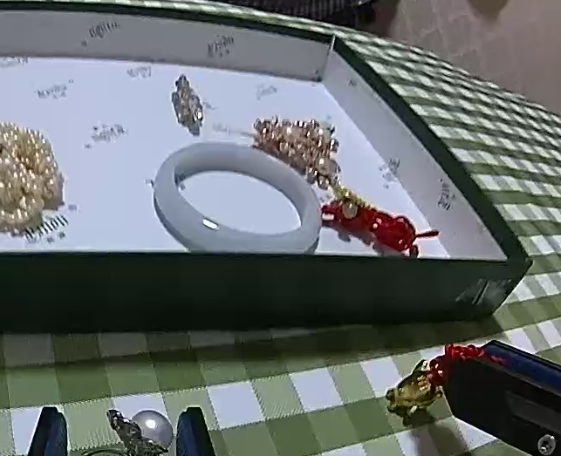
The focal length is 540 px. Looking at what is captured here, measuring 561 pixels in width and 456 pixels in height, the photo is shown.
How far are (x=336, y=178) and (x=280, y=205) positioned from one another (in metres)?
0.044

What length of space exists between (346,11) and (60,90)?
50.53 inches

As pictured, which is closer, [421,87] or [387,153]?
[387,153]

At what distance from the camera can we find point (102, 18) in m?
0.285

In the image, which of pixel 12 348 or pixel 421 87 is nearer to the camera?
pixel 12 348

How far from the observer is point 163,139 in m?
0.246

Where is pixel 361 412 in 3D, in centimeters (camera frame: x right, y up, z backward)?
(2.8, -5.8, -16.6)

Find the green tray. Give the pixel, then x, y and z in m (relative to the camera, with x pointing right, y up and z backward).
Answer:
[71, 297], at (-0.057, -0.019, -0.139)

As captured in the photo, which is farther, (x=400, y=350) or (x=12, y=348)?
(x=400, y=350)

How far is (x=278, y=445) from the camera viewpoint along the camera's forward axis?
5.79 inches

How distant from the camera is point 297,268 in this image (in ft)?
0.519

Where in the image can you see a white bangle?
[238, 198]

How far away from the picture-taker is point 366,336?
0.193 m

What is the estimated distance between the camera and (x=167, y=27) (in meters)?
0.304

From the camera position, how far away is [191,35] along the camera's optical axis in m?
0.312

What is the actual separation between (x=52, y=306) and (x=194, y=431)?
0.061m

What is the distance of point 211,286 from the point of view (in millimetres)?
153

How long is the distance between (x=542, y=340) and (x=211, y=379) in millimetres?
168

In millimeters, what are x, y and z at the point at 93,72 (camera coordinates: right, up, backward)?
(-100, 89, -281)
